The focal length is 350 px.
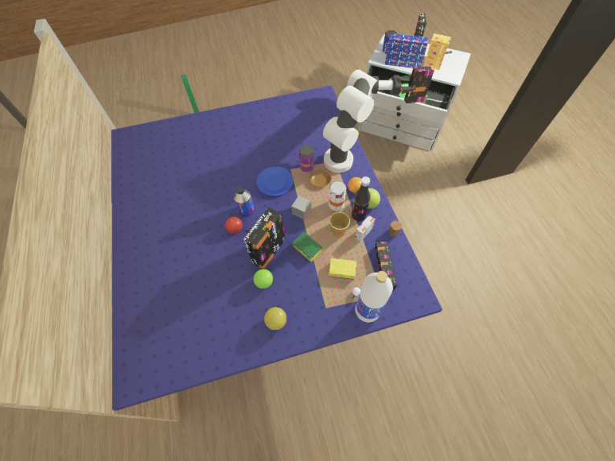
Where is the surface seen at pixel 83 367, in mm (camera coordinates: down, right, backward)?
(394, -644, -1005)

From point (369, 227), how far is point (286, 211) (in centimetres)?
35.3

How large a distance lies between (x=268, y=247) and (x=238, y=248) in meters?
0.173

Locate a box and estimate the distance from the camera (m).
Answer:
[364,228], 1.333 m

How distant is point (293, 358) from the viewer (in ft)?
5.828

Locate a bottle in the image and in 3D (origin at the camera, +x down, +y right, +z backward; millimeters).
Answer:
(373, 296), at (194, 193, -1020)

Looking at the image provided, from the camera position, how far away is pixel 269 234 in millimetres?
1214

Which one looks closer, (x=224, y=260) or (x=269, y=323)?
(x=269, y=323)

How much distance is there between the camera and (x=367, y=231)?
137.0 centimetres

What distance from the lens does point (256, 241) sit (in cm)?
117.4

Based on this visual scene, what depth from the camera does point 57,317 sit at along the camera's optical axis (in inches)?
37.38

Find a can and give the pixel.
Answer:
(336, 195)

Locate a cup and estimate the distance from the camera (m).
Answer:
[339, 222], 1.405 m

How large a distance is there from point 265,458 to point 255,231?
42.60 inches

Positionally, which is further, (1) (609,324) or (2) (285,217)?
(1) (609,324)

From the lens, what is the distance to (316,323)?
122.5 cm

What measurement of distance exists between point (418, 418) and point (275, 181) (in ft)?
4.208

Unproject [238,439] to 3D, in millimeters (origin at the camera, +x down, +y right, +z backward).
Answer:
(960, -318, -1602)

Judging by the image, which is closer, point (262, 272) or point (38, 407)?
point (38, 407)

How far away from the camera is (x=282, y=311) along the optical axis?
3.903 feet

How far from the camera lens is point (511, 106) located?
1788 mm
